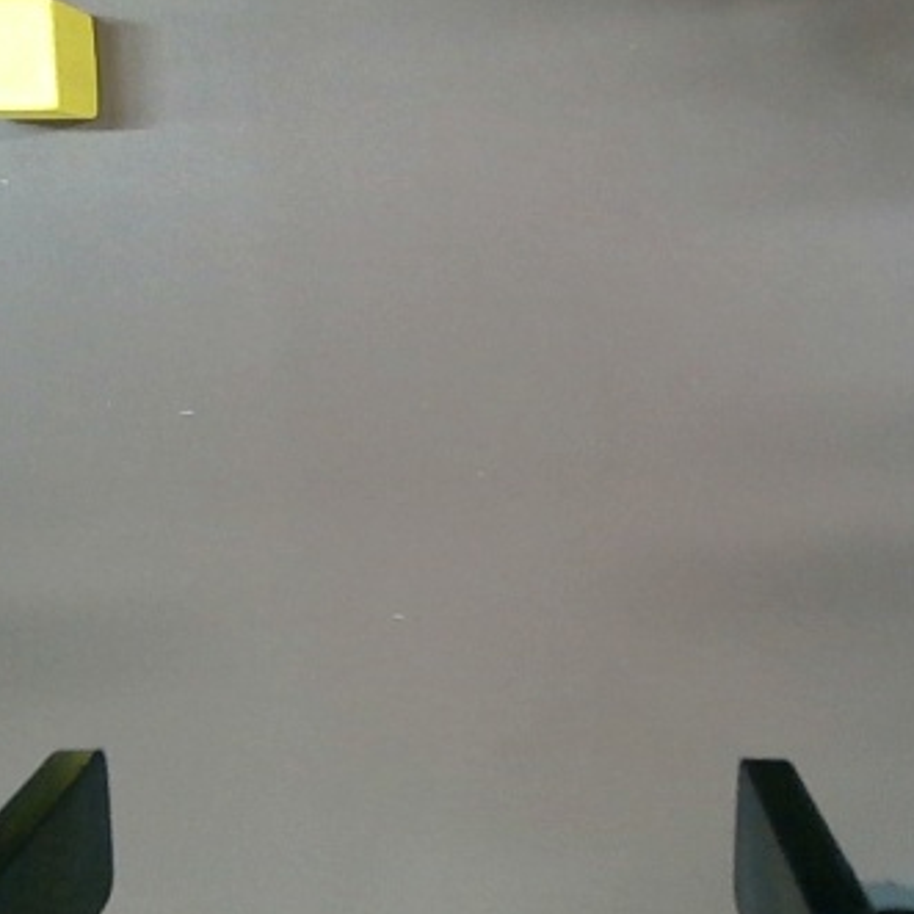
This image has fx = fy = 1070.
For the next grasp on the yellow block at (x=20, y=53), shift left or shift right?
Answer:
Left, that's it.
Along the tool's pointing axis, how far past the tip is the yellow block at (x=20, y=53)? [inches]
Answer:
12.9 in or so.
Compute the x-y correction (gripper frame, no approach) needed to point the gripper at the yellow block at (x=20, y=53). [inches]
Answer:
Shift 7.8 in left and 6.9 in up.
